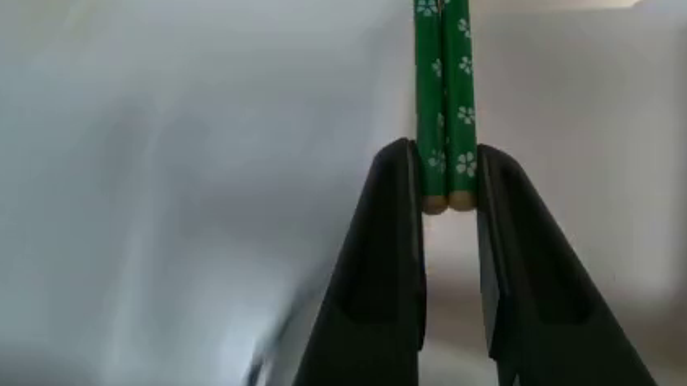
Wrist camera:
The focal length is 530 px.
**Compute the norm of the vector from pixel (630, 57) to pixel (684, 106). (Unit: cm)**
Approximately 8.4 cm.

**Taking depth into account, what's the distance between pixel (599, 170) and pixel (638, 54), in cm?**
Approximately 14.4 cm.

**how far away is pixel (630, 57) from the camera in this shot
(Unit: cm)**
Approximately 59.7 cm.

**camera to pixel (456, 321) distance pls
(Unit: cm)**
Approximately 67.1 cm.

**Roughly how far is pixel (547, 111) from pixel (453, 261) in the actual scene, in cm?**
Approximately 22.6 cm.

**Along the viewing direction, how far away is pixel (638, 54), in cm?**
Approximately 59.1 cm.

**Depth reading at pixel (599, 170), in cm?**
Approximately 61.5 cm.

